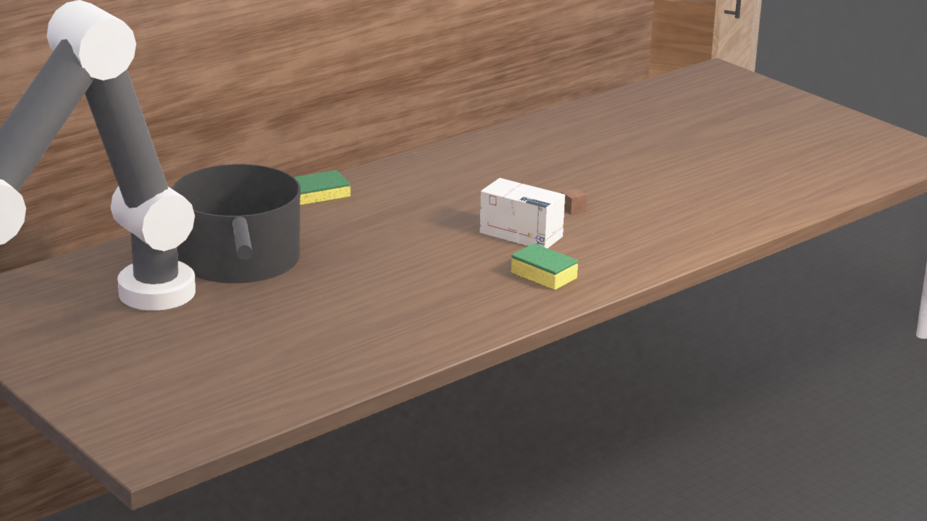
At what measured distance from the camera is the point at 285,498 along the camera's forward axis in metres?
3.440

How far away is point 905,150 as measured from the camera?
11.165 feet

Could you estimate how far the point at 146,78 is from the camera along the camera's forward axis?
317.1 cm

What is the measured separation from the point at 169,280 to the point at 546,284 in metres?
0.576

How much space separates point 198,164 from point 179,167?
0.128ft

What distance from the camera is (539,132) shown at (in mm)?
3441

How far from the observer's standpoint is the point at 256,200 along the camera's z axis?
301.6cm

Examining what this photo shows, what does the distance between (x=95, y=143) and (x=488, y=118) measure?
0.898 metres

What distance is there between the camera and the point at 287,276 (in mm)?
2897

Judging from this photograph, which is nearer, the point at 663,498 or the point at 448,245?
the point at 448,245

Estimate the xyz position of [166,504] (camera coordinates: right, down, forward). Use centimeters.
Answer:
(-54.5, 44.8, 341.4)

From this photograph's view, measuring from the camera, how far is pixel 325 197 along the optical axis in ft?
10.317

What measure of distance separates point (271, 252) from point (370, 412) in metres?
0.399

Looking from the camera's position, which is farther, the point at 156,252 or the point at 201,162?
the point at 201,162

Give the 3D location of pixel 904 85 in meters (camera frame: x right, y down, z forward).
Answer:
(1.286, -0.512, 5.438)

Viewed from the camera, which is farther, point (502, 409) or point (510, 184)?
point (502, 409)

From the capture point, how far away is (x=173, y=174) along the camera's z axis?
3.280 meters
